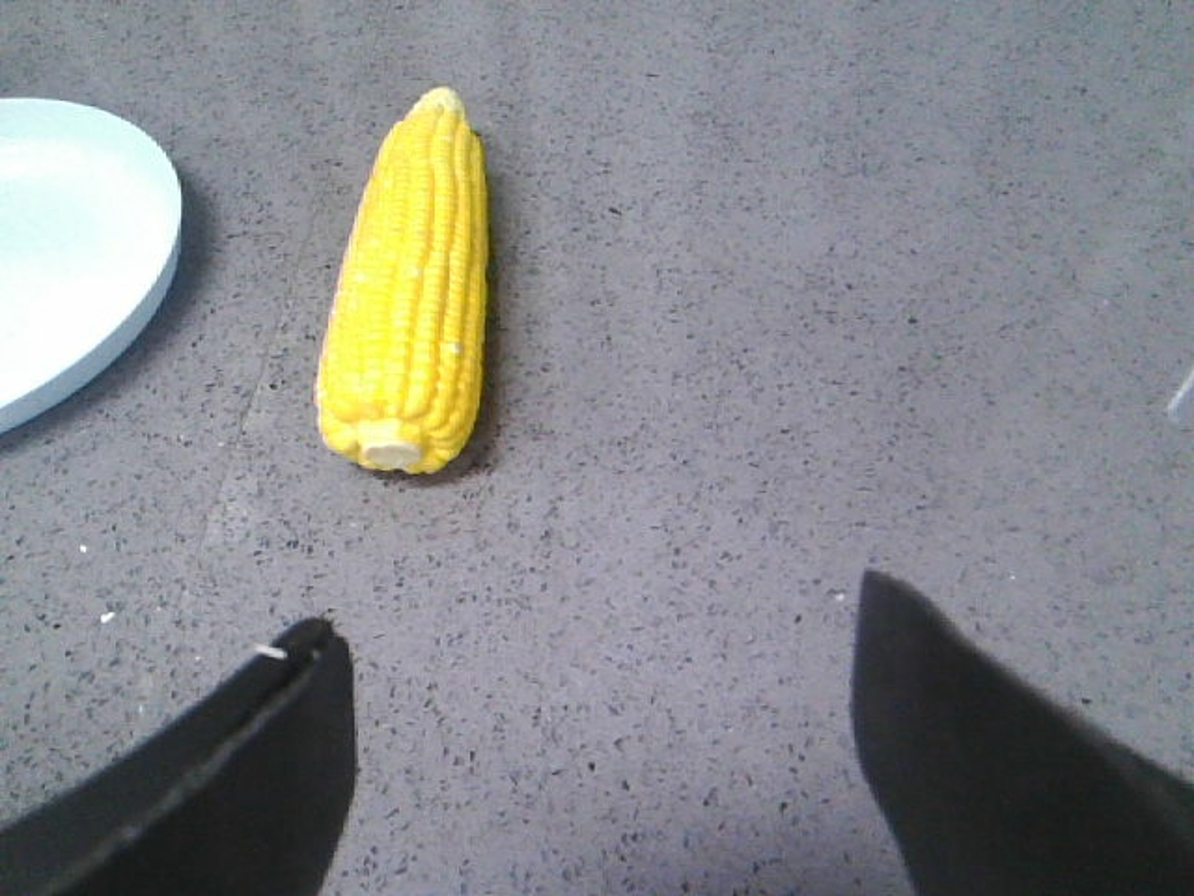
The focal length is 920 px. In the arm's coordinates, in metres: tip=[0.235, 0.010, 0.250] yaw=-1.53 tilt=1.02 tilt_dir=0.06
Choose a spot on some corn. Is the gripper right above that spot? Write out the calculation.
Corn: pixel (400, 363)
Where the gripper would land: below the image
Error right in the image ≈ -0.065 m
Error up in the image ≈ 0.143 m
Image right, in the arm's axes = (cos(yaw), sin(yaw)) = (cos(-1.53), sin(-1.53)) = (0.041, -0.999)
Image up, in the arm's axes = (-sin(yaw), cos(yaw)) = (0.999, 0.041)
Move = error right × image right + error up × image up = -0.065 × (0.041, -0.999) + 0.143 × (0.999, 0.041) = (0.140, 0.071) m
Goal = tip + move = (0.235, 0.010) + (0.140, 0.071) = (0.375, 0.081) m
Distance to move = √(0.140² + 0.071²) = 0.157 m
Lined up (within 0.02 m)? 0.157 ≥ 0.02, so no
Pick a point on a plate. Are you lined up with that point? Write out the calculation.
Plate: pixel (88, 185)
Where the gripper would land: below the image
Error right in the image ≈ -0.218 m
Error up in the image ≈ 0.274 m
Image right, in the arm's axes = (cos(yaw), sin(yaw)) = (cos(-1.53), sin(-1.53)) = (0.041, -0.999)
Image up, in the arm's axes = (-sin(yaw), cos(yaw)) = (0.999, 0.041)
Move = error right × image right + error up × image up = -0.218 × (0.041, -0.999) + 0.274 × (0.999, 0.041) = (0.265, 0.229) m
Goal = tip + move = (0.235, 0.010) + (0.265, 0.229) = (0.500, 0.239) m
Distance to move = √(0.265² + 0.229²) = 0.350 m
Lined up (within 0.02 m)? 0.350 ≥ 0.02, so no
